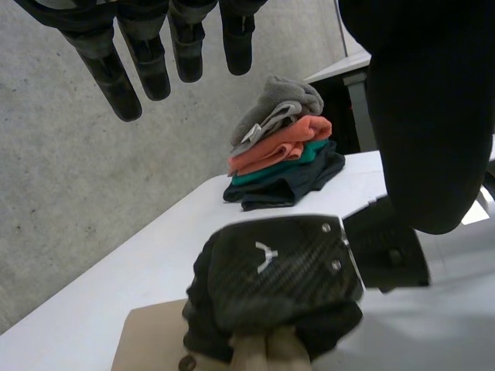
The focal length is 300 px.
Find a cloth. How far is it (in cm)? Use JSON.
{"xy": [282, 146], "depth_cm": 61.1}
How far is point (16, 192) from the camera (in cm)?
57.5
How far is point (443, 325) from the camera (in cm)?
27.3
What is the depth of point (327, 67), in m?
2.09
